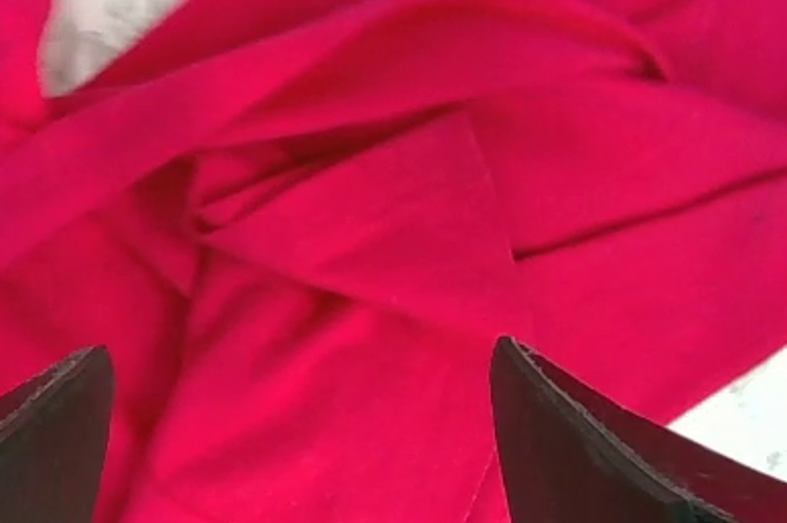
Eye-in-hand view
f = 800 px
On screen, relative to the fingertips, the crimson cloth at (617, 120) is higher.
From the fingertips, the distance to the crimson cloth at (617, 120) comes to 0.149 m.
